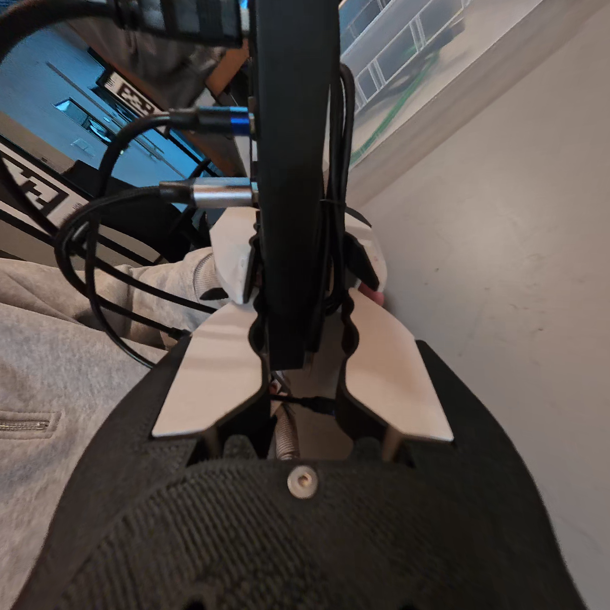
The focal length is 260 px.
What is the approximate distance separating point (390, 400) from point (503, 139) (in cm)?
25.5

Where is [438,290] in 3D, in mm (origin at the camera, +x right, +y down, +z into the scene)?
(97, -10, 185)

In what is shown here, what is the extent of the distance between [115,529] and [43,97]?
17.514ft

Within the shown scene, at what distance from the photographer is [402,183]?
0.263 metres

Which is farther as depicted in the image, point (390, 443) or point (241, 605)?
point (390, 443)

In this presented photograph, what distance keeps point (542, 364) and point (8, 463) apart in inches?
14.24

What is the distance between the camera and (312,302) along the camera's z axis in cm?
11.4

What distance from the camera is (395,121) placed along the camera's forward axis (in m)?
0.306

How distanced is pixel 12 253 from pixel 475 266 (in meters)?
4.279

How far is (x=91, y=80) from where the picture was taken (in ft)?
13.565

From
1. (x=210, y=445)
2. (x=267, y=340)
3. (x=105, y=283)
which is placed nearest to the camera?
(x=210, y=445)

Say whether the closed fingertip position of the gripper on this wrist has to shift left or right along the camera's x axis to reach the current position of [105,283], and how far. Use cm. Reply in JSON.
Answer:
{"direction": "left", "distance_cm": 27.0}

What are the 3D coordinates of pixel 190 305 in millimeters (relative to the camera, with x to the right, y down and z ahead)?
(-124, 1, 277)

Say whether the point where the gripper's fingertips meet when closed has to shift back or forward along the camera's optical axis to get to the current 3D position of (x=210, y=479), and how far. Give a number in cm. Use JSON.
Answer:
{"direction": "back", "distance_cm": 9.5}

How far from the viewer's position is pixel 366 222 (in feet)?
0.538

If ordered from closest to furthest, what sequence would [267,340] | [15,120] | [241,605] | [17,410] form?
[241,605] → [267,340] → [17,410] → [15,120]

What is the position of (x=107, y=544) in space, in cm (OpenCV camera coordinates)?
(-3.3, 3.9, 4.2)

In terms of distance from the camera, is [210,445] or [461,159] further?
[461,159]

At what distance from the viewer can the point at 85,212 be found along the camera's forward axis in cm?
9.5

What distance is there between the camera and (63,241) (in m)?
0.102

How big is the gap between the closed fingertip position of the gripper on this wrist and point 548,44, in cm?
32.0

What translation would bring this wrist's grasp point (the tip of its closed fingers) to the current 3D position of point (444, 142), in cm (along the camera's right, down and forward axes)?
(13.8, -15.3, 10.7)

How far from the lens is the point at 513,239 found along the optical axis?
0.169 m

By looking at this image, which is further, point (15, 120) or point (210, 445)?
point (15, 120)

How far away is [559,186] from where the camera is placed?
16.6 centimetres

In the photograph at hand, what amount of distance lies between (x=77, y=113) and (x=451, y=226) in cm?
541.7

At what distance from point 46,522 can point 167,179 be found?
5.351 m
